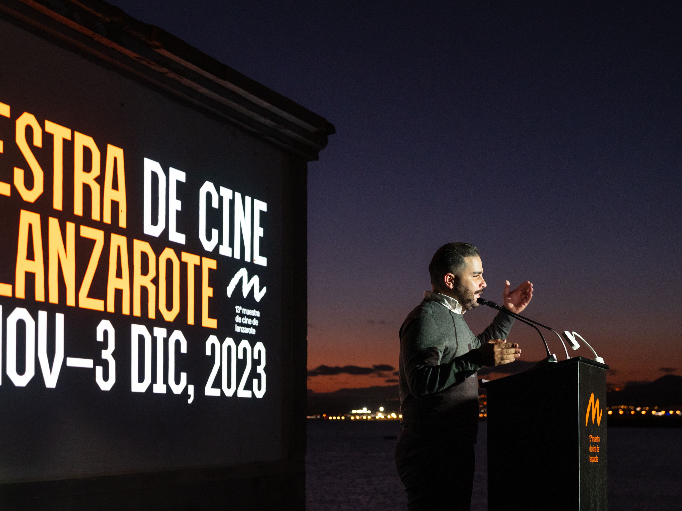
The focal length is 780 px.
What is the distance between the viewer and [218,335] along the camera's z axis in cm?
411

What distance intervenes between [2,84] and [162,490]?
76.2 inches

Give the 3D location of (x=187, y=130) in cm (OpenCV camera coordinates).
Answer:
(-80, -65, 409)

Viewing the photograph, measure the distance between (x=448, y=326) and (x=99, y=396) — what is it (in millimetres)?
1569

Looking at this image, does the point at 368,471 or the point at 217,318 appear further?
the point at 368,471

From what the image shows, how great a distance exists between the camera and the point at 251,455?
14.2 feet

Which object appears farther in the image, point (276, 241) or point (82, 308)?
point (276, 241)

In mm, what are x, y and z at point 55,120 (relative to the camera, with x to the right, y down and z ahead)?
(-1204, -571, 3305)

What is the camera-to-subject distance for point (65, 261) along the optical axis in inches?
128

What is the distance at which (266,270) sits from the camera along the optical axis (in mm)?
4562

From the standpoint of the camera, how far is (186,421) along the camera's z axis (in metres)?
3.86

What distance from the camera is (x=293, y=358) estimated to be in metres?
4.68

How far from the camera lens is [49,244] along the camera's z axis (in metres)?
3.19

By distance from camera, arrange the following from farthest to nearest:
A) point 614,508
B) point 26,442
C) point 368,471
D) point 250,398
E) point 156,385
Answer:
point 368,471 > point 614,508 > point 250,398 > point 156,385 > point 26,442

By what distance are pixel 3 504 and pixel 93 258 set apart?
1039 millimetres

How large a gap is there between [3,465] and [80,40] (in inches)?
71.7

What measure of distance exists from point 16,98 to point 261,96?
5.25 feet

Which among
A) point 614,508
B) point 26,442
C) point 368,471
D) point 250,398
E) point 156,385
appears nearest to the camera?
point 26,442

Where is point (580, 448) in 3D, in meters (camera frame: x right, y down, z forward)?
(0.74, 0.60, 2.39)

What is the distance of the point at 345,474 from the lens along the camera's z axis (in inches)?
2368

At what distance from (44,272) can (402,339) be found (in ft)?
4.82

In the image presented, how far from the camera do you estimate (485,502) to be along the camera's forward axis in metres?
37.8

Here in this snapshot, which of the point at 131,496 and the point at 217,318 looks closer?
the point at 131,496
